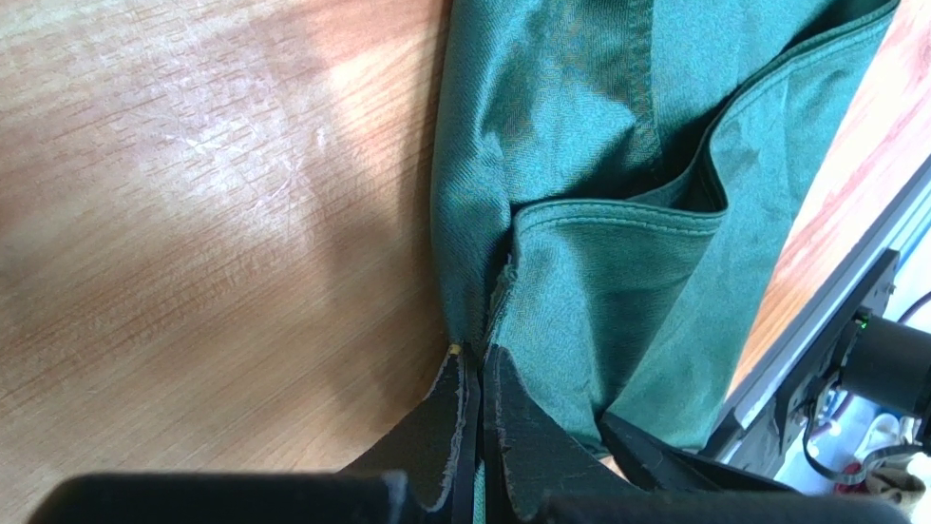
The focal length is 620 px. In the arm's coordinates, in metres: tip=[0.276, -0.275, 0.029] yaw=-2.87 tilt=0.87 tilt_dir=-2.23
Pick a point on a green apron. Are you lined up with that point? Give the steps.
Green apron: pixel (610, 191)
Going straight down, the gripper lands at: (422, 328)
Offset right in the image ≈ 0.074 m
Offset up in the image ≈ 0.026 m
Image right, in the arm's axes = (cos(yaw), sin(yaw)) = (cos(-2.87), sin(-2.87)) = (-0.963, -0.268)
Image up, in the arm's axes = (-sin(yaw), cos(yaw)) = (0.268, -0.963)
Move = offset right × image right + offset up × image up = 0.074 × (-0.963, -0.268) + 0.026 × (0.268, -0.963) = (-0.064, -0.045) m
Target = tip + move = (0.276, -0.275) + (-0.064, -0.045) = (0.212, -0.320) m
Distance to move = √((-0.064)² + (-0.045)²) = 0.078 m
Lined up (within 0.02 m)? 0.078 ≥ 0.02, so no
